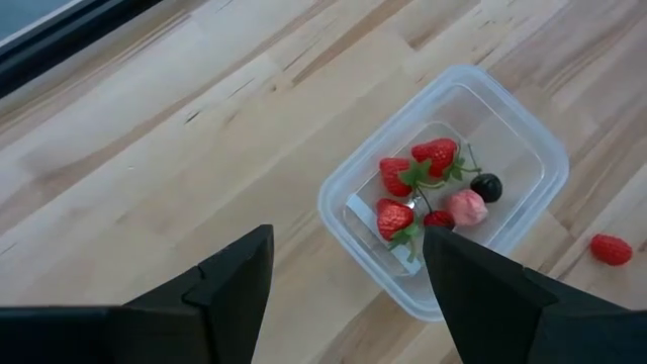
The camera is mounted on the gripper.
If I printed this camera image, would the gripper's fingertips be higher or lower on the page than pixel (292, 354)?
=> higher
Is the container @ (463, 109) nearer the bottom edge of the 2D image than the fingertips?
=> no
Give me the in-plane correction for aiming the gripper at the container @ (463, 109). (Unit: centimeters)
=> right by 11.6 cm / up by 1.8 cm
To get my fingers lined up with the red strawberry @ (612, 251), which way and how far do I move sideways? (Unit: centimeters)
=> right by 23.2 cm
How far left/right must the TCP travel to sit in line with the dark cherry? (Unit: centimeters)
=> right by 12.2 cm
